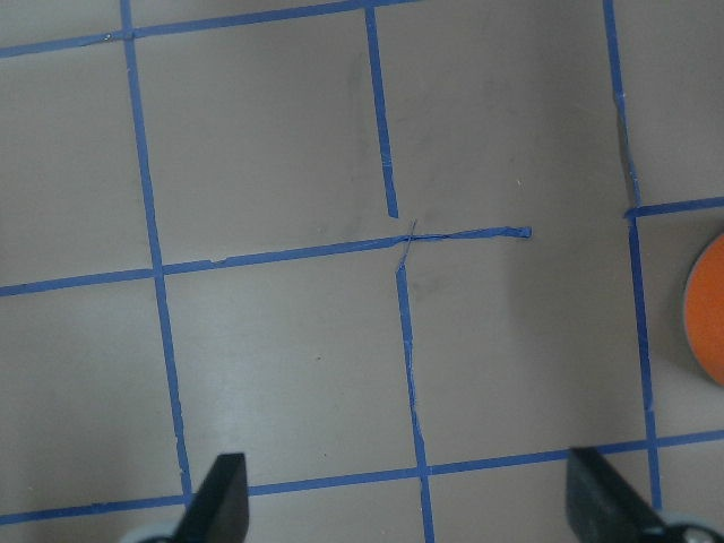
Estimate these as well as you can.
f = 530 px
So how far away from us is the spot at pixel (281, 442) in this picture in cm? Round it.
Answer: 54 cm
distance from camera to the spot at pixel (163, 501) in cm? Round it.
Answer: 55 cm
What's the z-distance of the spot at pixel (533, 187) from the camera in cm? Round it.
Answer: 53 cm
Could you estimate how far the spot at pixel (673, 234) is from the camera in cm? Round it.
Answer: 53 cm
